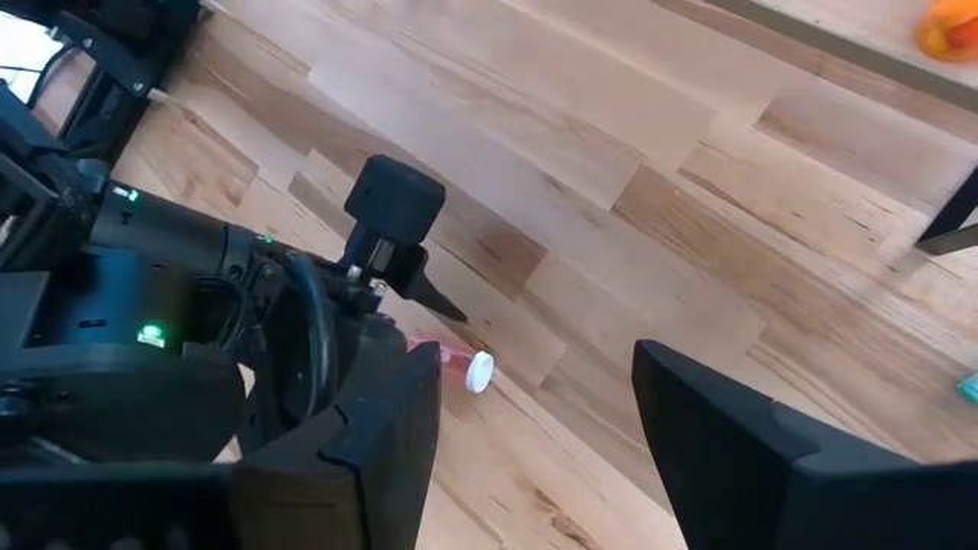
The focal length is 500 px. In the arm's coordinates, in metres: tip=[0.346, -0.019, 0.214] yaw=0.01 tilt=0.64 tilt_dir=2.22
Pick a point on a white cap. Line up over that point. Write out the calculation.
White cap: pixel (483, 361)
Where the gripper would land: (659, 349)
Error right in the image ~ -0.113 m
Error up in the image ~ -0.008 m
Image right, in the arm's axes = (cos(yaw), sin(yaw)) = (cos(0.01), sin(0.01)) = (1.000, 0.010)
Image up, in the arm's axes = (-sin(yaw), cos(yaw)) = (-0.010, 1.000)
Move = error right * image right + error up * image up = -0.113 * (1.000, 0.010) + (-0.008) * (-0.010, 1.000) = (-0.113, -0.009) m
New position = tip + move = (0.346, -0.019) + (-0.113, -0.009) = (0.233, -0.028) m
Length of the move = sqrt((-0.113)**2 + (-0.009)**2) = 0.113 m
Lined up before moving (within 0.02 m)? 0.113 >= 0.02, so no
